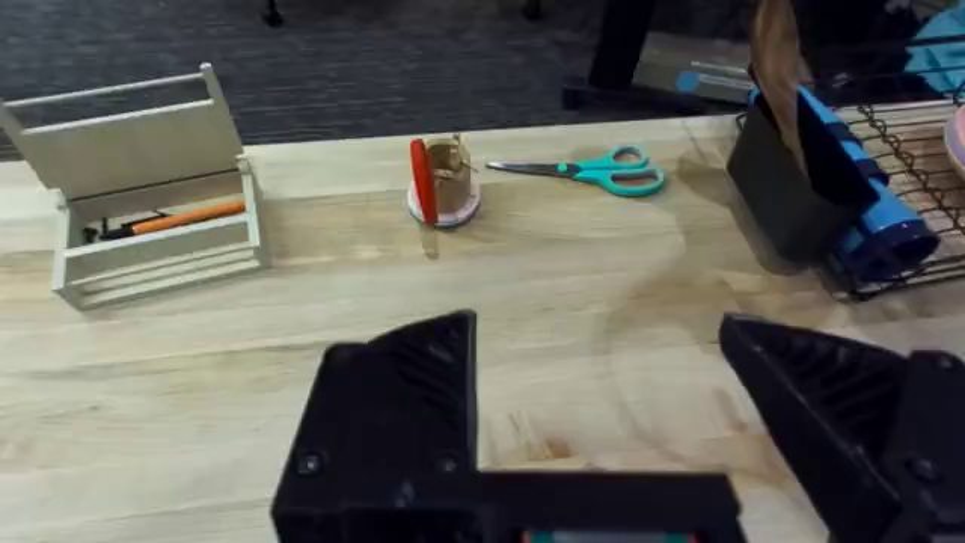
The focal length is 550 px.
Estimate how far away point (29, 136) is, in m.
0.499
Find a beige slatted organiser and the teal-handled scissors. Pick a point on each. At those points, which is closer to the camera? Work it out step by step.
Beige slatted organiser: pixel (148, 159), depth ≈ 54.9 cm
Teal-handled scissors: pixel (621, 172), depth ≈ 64.3 cm
Comparison: 54.9 < 64.3
Closer to the camera: beige slatted organiser
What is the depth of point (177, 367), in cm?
50.9
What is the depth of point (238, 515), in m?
0.445
